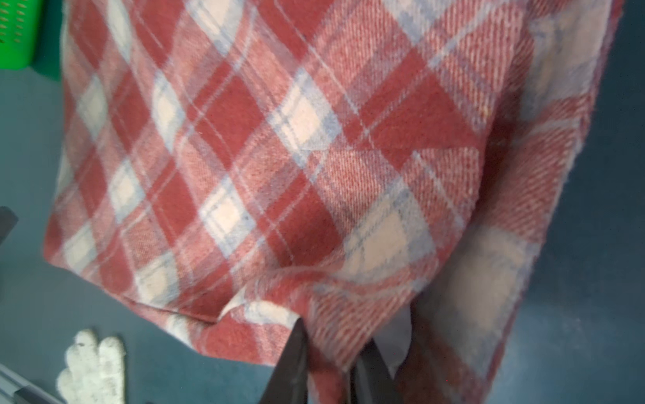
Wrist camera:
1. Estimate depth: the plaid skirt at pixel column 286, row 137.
0.158 m
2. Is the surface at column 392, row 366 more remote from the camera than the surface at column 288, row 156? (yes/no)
no
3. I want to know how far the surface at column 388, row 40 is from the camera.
0.118 m
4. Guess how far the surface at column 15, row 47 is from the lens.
0.288 m
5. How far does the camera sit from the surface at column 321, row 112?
0.143 m
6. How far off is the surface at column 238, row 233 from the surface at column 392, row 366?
0.125 m
